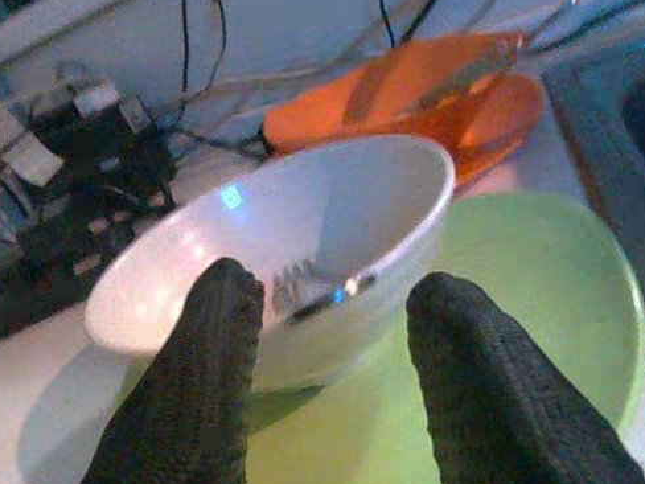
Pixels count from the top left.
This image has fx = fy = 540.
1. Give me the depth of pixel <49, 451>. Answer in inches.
10.2 inches
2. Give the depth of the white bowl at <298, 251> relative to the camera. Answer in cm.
26.4 centimeters
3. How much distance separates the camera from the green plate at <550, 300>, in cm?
21.1 centimeters
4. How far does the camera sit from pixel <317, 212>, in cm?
26.5 centimeters
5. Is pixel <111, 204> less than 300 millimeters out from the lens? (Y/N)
N
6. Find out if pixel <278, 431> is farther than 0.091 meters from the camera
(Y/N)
Y
